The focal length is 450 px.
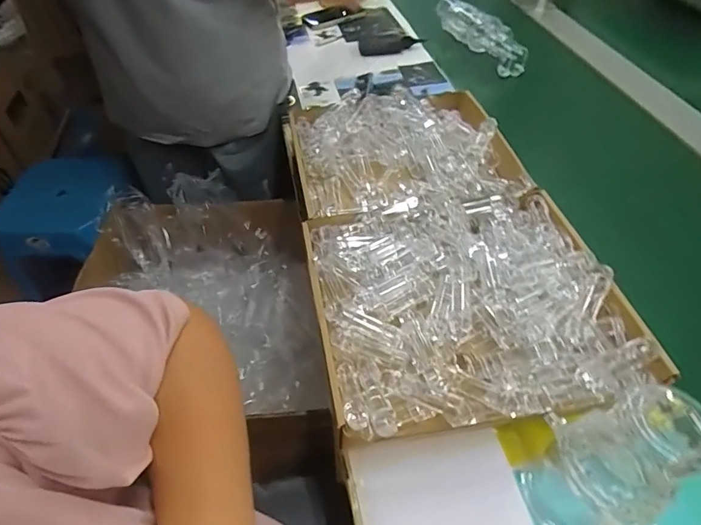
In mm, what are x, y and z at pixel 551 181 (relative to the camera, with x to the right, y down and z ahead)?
(566, -230, 1342)

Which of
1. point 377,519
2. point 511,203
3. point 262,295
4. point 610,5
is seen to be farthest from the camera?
point 610,5

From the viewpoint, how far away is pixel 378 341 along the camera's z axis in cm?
47.6

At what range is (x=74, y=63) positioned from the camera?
0.89 m

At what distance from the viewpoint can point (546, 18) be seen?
44.89 inches

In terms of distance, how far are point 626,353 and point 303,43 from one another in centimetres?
93.7

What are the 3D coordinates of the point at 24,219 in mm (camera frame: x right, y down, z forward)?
(-784, -103, 1017)

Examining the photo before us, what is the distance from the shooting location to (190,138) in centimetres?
84.3

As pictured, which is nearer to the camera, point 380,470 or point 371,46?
point 380,470

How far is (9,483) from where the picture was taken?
19.2 cm

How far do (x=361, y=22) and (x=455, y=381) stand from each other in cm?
101.0

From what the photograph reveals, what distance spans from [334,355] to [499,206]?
271mm

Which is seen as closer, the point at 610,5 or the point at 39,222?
the point at 39,222

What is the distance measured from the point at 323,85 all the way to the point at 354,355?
634 millimetres

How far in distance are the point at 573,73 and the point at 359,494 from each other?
3.771 ft

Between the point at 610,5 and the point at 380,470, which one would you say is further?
the point at 610,5

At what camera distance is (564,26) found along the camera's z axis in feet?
3.65

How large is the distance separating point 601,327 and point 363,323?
244mm

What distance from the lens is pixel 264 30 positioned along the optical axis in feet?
2.41

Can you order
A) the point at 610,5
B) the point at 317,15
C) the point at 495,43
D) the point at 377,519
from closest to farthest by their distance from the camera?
the point at 377,519 < the point at 495,43 < the point at 317,15 < the point at 610,5

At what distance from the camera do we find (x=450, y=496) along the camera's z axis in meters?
0.41

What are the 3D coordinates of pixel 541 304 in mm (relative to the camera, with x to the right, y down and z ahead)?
(194, 43, 483)

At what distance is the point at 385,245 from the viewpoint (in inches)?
20.53
